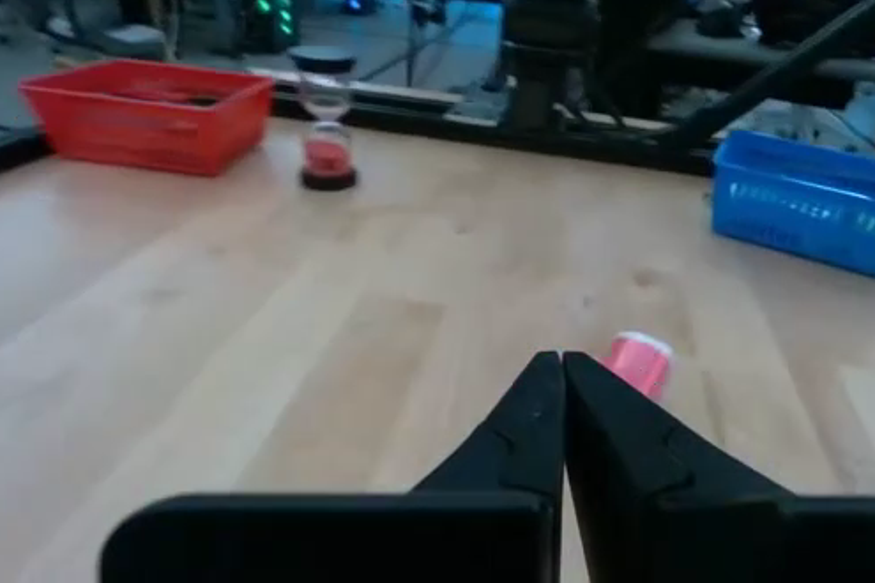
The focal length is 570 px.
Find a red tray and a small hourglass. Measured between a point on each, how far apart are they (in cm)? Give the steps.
Red tray: pixel (135, 113), depth ≈ 41.8 cm
Small hourglass: pixel (324, 62), depth ≈ 40.0 cm
Offset in the image plane ≈ 14.9 cm
Depth offset = 41.8 − 40.0 = 1.8 cm
Straight-line distance = √(offset in the image plane² + depth offset²) = √(14.9² + 1.8²) = 15.0 cm
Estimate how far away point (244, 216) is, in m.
0.39
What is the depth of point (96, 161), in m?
0.44
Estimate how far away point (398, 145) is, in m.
0.54
